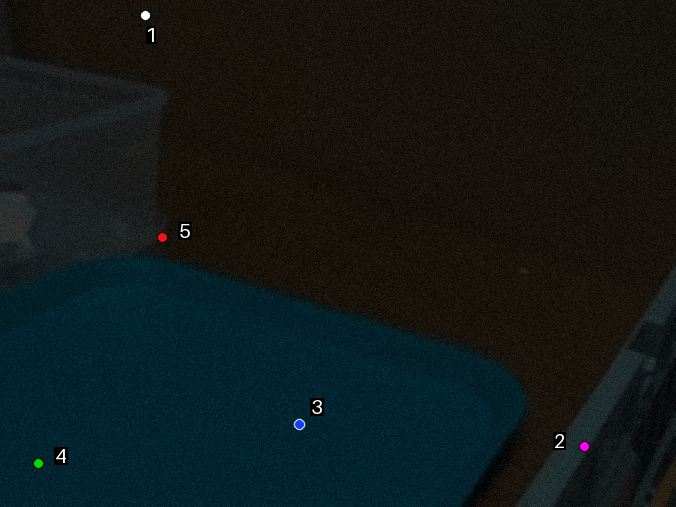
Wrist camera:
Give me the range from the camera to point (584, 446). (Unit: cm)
Around 27.2 cm.
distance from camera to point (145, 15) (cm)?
Around 88.9 cm.
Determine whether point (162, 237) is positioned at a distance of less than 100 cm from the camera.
Yep.
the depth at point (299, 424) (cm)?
Around 46.0 cm.
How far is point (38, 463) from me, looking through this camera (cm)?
Around 42.6 cm.
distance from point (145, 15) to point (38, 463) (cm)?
Around 56.3 cm.
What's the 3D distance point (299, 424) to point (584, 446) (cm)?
Around 21.1 cm.
